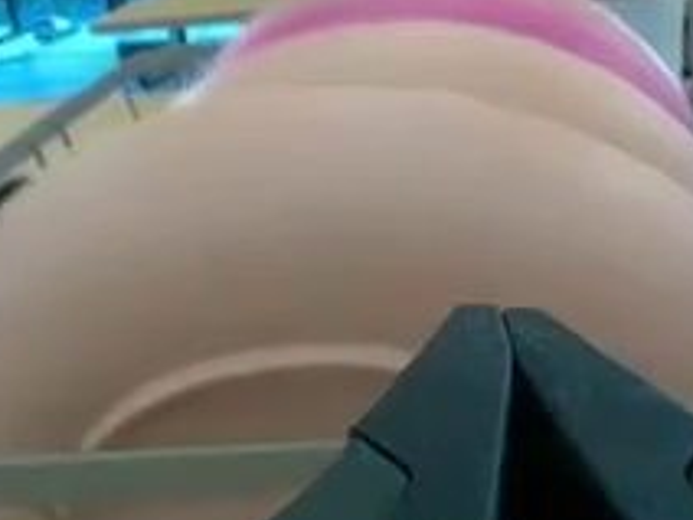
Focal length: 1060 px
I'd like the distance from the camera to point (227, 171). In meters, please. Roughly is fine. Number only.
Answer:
0.20
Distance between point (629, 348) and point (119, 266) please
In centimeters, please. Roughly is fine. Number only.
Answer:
9
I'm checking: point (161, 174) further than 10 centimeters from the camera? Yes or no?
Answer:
yes
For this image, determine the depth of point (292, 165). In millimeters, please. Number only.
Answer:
198
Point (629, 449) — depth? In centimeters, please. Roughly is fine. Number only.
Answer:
7
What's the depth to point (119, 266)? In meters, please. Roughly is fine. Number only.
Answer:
0.20
